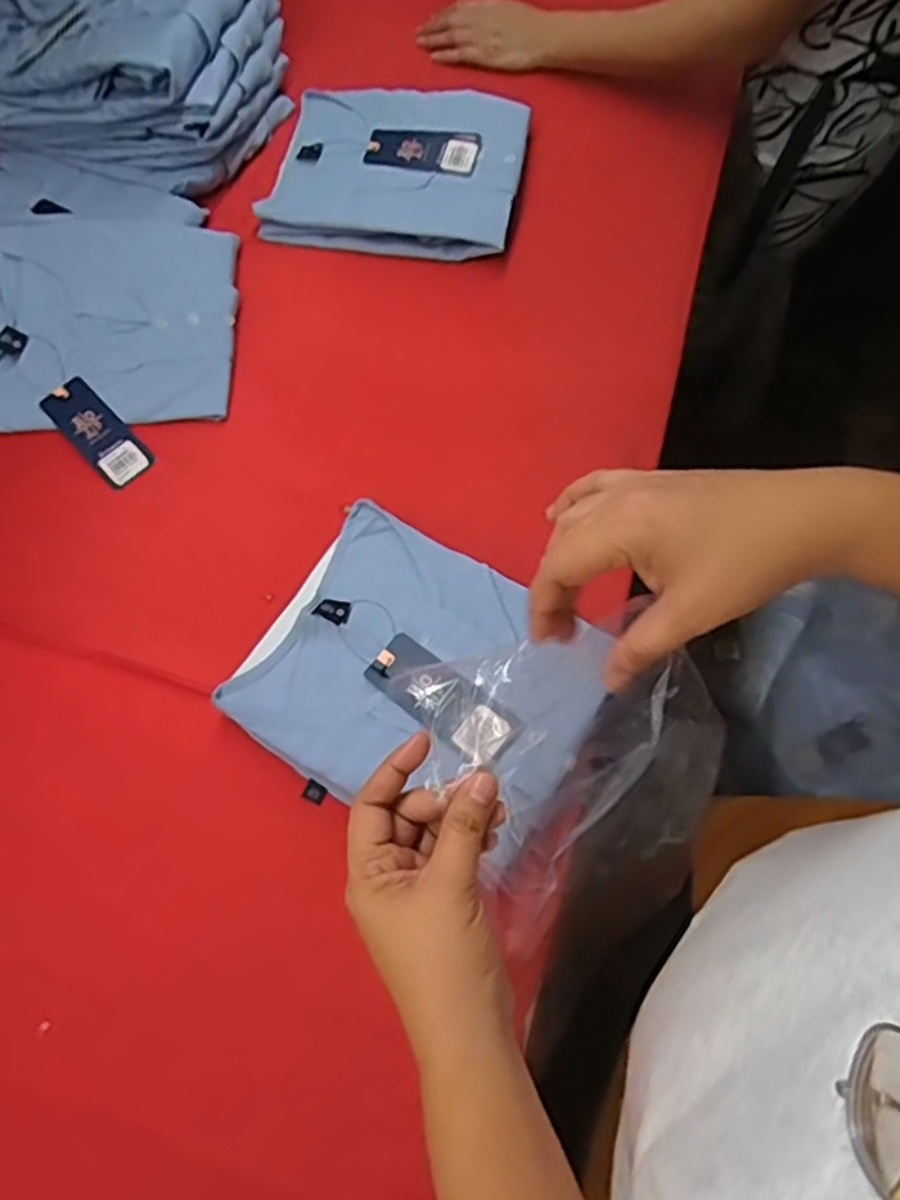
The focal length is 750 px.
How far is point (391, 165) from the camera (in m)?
0.773
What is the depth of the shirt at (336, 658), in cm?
57.8
